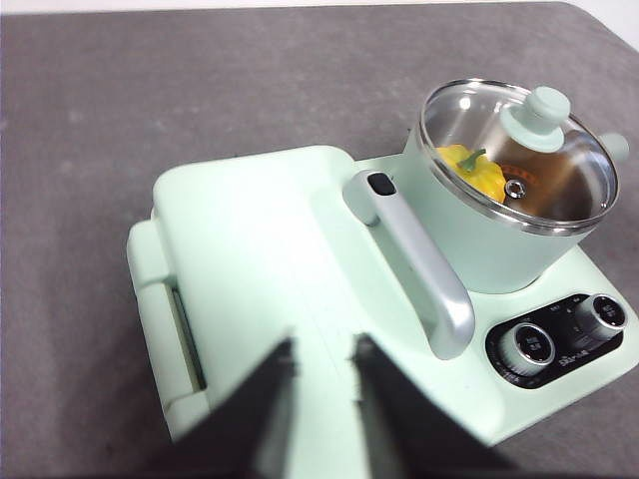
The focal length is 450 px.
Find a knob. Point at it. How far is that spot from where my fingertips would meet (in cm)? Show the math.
Where the fingertips would meet: at (330, 348), depth ~ 12.3 cm
Knob: at (526, 348), depth ~ 32.1 cm
Forward = object depth - fingertip depth = 32.1 - 12.3 = 19.8 cm
Right of the fingertips ~ 13.9 cm
Down from the fingertips ~ 4.7 cm
Total distance = sqrt(forward**2 + right**2 + down**2) = sqrt(19.8**2 + 13.9**2 + 4.7**2) = 24.6 cm
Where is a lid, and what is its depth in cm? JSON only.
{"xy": [509, 149], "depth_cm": 36.6}
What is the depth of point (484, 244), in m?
0.324
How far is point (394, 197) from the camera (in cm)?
31.1
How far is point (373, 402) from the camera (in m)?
0.090
